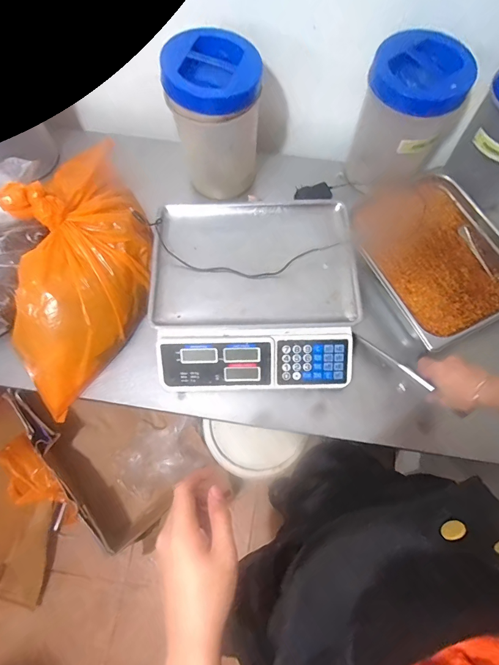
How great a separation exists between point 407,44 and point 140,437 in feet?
4.033

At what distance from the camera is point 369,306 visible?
710 mm

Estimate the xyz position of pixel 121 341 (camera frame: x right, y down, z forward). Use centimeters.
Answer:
(-22.9, 1.6, 63.5)

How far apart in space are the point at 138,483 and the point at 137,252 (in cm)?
85.3

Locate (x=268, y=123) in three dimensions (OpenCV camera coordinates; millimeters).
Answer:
(42, -458, 777)

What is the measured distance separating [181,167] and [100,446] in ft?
3.005

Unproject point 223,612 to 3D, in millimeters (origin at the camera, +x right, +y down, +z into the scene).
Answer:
(-22, 235, 298)

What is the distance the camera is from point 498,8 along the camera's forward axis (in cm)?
70.4

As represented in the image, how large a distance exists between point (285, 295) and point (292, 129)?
0.425m

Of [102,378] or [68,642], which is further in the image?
[68,642]

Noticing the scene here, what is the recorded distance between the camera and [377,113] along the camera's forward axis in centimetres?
67.2

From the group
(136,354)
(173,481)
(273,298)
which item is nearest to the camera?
(273,298)

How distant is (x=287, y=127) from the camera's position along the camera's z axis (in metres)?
0.775

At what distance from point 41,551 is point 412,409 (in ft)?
4.395

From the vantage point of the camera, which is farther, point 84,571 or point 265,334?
point 84,571

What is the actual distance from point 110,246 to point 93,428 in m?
0.797

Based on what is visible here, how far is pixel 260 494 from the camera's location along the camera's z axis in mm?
1328

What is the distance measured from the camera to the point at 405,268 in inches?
26.14

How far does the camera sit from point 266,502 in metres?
1.321

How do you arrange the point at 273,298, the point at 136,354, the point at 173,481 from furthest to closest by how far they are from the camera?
the point at 173,481, the point at 136,354, the point at 273,298

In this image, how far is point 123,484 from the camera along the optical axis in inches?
46.33

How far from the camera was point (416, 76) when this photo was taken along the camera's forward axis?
577mm

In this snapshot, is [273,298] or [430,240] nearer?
[273,298]
